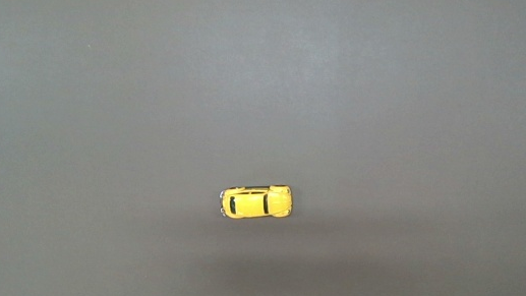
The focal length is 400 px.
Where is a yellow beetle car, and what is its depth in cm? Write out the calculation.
Location: (255, 201)
Edge pixels: (221, 202), (291, 201)
Apparent size = sqrt((291 - 221)**2 + (202 - 201)**2) = 70 px
True size ~ 10.6 cm
Depth = focal length * true size / apparent size = 400 * 10.6 / 70 = 60.6 cm
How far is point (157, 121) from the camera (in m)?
0.606
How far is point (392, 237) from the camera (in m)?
0.615
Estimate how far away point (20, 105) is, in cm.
61.1
